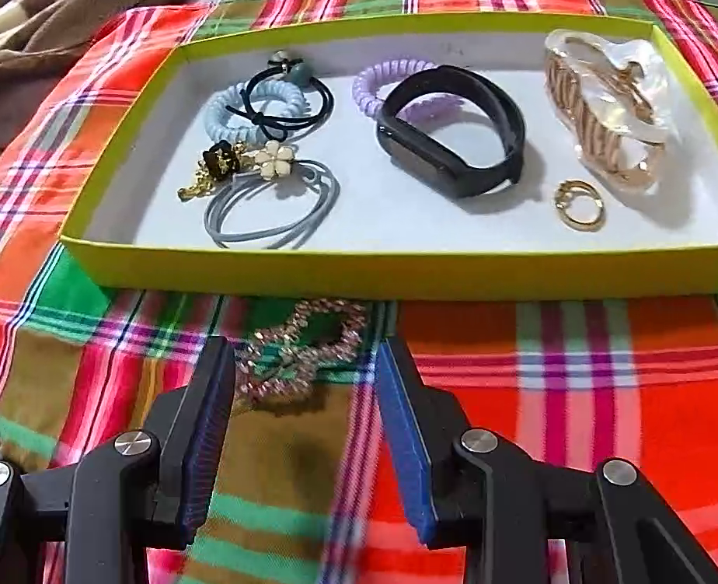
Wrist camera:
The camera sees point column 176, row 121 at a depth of 0.241 m.
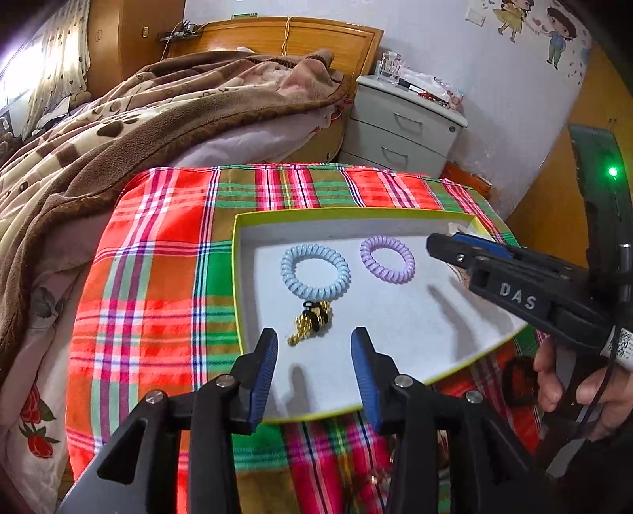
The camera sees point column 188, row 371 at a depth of 0.135 m.
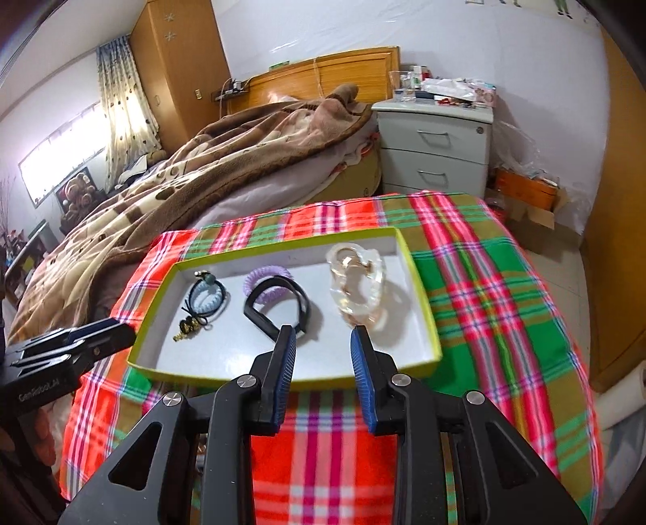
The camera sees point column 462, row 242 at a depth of 0.255 m.
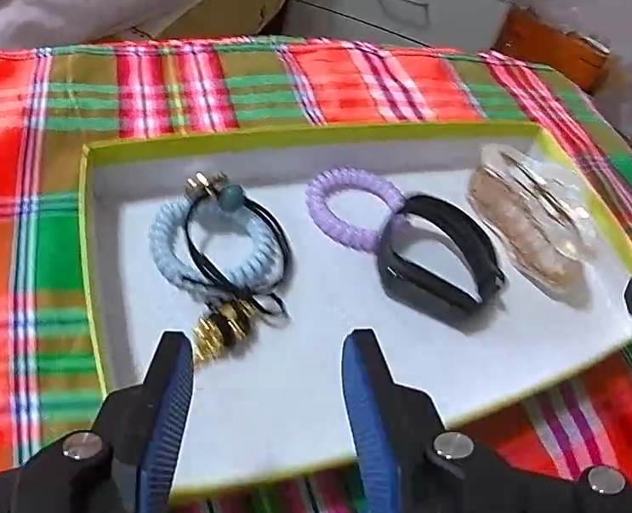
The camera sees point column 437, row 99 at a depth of 0.353 m.
